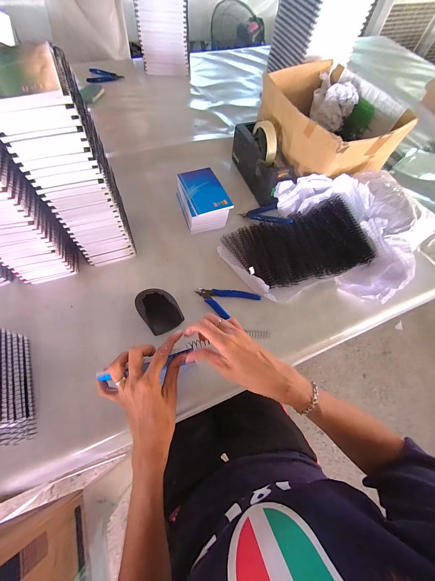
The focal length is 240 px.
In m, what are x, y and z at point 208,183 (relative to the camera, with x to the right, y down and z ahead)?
(-0.020, -0.231, 0.515)

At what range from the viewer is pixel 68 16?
80.0 centimetres

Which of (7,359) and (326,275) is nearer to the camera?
(7,359)

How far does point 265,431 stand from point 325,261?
37.0 centimetres

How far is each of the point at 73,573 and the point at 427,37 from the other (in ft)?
8.669

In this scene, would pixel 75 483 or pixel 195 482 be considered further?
pixel 75 483

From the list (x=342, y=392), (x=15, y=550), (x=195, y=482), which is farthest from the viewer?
(x=342, y=392)

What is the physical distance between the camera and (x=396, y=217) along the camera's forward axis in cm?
45.5

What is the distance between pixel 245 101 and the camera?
84.0cm

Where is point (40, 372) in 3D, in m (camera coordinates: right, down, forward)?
(-0.280, 0.129, 0.377)

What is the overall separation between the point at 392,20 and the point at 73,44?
1.597 meters

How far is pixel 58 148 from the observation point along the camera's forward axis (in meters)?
0.295

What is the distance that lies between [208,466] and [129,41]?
4.656ft

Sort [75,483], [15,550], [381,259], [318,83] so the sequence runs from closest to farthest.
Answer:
[15,550] < [381,259] < [318,83] < [75,483]

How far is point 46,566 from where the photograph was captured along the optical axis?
1.125 feet

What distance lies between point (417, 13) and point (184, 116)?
4.854 ft

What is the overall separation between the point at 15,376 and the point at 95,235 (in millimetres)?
248

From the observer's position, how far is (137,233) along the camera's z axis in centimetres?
51.9

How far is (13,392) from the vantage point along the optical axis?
333 mm

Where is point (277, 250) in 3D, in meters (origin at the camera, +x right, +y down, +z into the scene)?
(0.129, -0.085, 0.508)

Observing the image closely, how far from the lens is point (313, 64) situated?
575mm

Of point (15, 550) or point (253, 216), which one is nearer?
point (15, 550)

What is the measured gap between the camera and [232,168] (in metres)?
0.624
